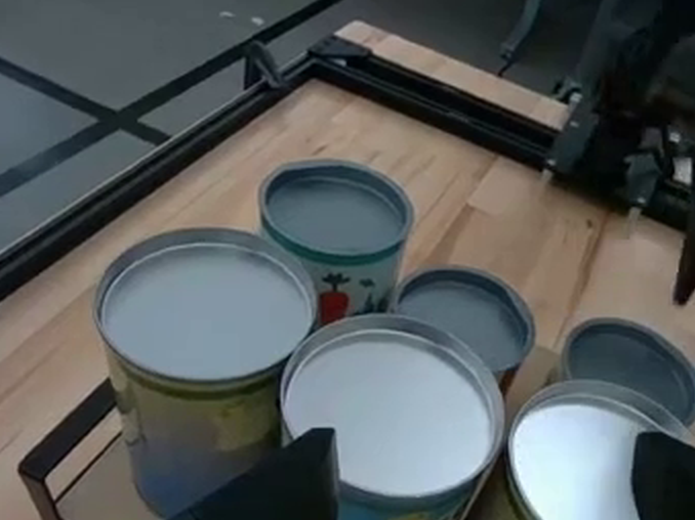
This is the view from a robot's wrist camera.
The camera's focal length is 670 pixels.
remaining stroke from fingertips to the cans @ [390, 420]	7 cm
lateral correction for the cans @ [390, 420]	left by 2 cm
